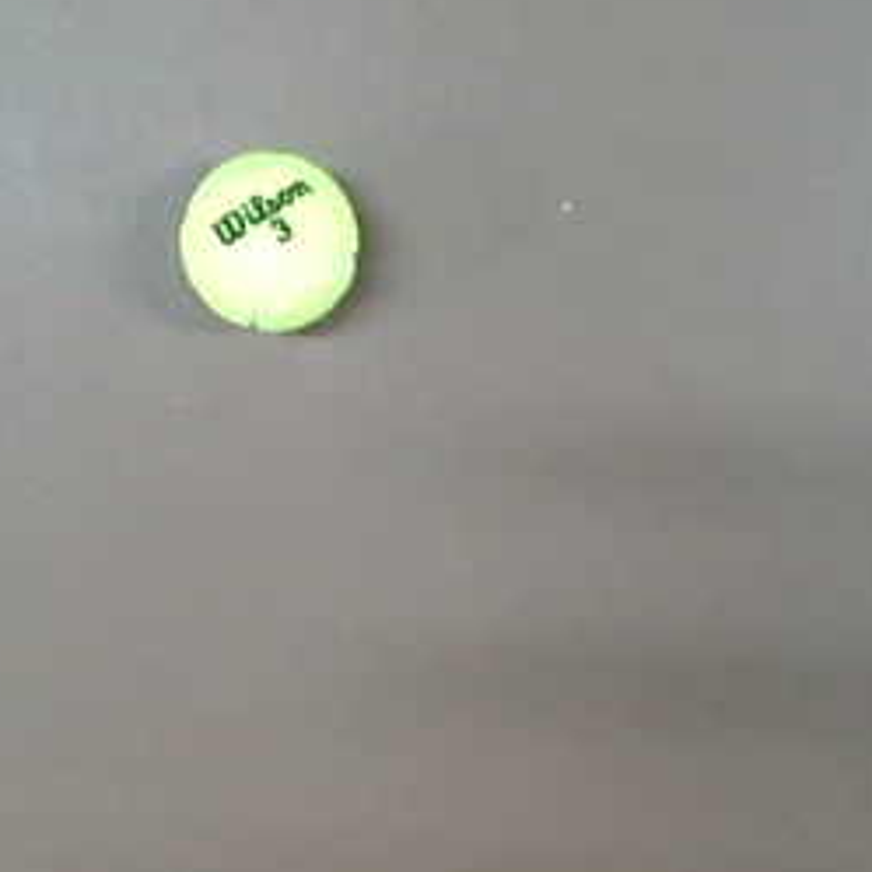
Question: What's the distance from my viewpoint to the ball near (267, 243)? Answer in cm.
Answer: 50.5 centimetres

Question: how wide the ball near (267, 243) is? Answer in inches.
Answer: 2.7 inches

